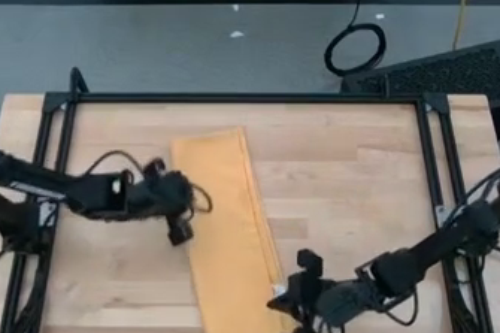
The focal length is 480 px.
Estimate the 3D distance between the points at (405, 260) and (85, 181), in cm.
54.0
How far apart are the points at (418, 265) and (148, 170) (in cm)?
54.1
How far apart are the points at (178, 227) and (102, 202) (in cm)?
17.3
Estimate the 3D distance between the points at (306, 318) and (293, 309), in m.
0.028
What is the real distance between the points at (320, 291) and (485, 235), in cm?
28.7
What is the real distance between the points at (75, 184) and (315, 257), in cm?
45.8
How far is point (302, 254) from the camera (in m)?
0.899
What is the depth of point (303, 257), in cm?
89.4
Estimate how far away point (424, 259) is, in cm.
73.3
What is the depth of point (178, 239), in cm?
92.5
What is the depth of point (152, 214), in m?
0.911
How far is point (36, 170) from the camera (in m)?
0.744
